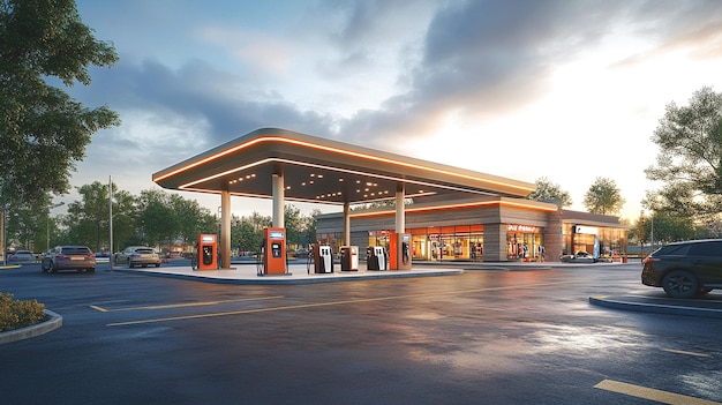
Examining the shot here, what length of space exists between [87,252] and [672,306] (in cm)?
3092

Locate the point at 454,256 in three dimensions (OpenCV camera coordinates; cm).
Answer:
(952, 549, 4834)

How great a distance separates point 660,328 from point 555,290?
8.30 m

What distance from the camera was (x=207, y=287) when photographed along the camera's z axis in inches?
720

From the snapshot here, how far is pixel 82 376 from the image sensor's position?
5617 millimetres

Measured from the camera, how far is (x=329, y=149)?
22.0m

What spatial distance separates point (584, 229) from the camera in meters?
55.0

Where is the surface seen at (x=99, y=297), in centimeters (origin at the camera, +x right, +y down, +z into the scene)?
(-813, 294, 1486)

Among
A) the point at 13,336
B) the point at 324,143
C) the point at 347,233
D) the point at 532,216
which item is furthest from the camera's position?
the point at 532,216

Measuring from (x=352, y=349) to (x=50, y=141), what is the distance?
8.06m

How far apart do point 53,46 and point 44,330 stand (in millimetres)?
5612

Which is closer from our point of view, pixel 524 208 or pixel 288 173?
pixel 288 173

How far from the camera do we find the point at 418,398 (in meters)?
4.77

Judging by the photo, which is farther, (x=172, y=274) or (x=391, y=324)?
(x=172, y=274)

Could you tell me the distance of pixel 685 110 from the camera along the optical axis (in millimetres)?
43906

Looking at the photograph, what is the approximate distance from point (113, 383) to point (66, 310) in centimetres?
768

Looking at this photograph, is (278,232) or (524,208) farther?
(524,208)

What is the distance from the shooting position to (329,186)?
31969 millimetres

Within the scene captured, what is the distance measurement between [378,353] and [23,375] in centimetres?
442

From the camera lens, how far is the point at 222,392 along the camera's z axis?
16.3 feet

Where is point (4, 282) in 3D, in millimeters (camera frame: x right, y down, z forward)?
(-16719, 3727, 22359)

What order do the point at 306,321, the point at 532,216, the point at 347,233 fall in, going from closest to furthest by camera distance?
1. the point at 306,321
2. the point at 347,233
3. the point at 532,216

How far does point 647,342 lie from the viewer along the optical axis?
7617 mm
